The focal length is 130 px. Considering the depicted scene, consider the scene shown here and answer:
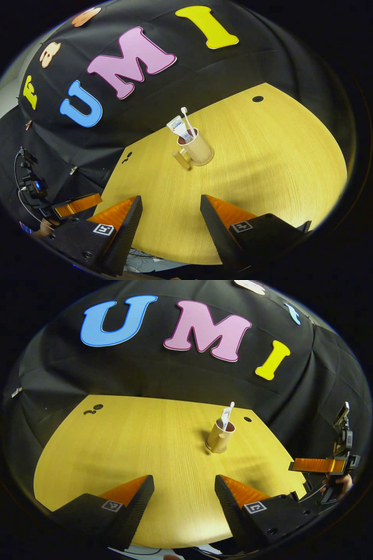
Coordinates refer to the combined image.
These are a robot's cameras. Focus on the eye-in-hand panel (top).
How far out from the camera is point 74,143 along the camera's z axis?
733 mm

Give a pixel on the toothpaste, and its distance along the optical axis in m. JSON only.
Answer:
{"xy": [178, 128], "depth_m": 0.399}

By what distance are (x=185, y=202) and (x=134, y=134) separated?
0.627m

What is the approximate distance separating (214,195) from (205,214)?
19.2 centimetres

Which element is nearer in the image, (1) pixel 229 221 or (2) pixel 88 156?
(1) pixel 229 221

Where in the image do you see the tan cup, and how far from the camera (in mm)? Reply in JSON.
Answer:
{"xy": [198, 149], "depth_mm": 380}

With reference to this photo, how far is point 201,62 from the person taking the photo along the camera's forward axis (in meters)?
0.468

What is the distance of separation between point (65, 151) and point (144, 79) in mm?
1026

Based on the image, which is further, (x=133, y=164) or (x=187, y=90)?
(x=133, y=164)

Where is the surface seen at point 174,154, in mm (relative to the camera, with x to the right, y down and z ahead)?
(-34, 49, 369)

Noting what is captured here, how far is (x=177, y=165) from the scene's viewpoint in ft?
1.526

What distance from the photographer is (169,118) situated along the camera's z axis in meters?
0.708

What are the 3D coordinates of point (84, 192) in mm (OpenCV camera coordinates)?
(-916, 558, 770)

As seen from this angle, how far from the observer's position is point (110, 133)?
73.6cm

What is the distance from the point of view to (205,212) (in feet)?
0.394

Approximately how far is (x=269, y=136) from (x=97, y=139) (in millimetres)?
1005

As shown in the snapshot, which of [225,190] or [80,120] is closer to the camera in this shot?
[225,190]

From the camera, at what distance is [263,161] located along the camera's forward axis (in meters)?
0.280

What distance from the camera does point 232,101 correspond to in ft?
1.901
